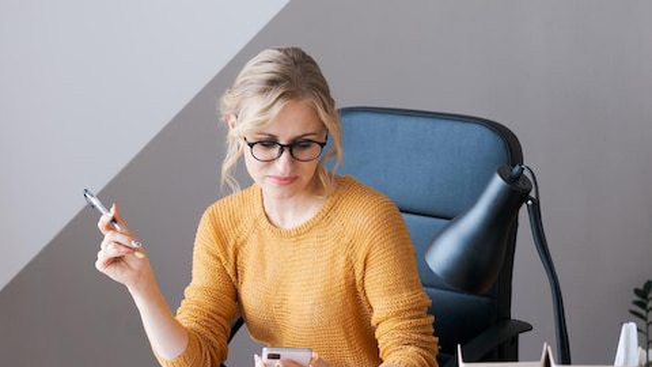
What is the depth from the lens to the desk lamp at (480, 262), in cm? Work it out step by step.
Edges: (517, 164), (561, 364)
Physical size across the line of sight ≈ 29.2 cm
Size in pixels = √((561 − 517)² + (364 − 164)²) = 205 px
Focal length ≈ 1040 px
Depth = focal length × physical size ÷ size in pixels = 1040 × 29.2 ÷ 205 = 148.1 cm
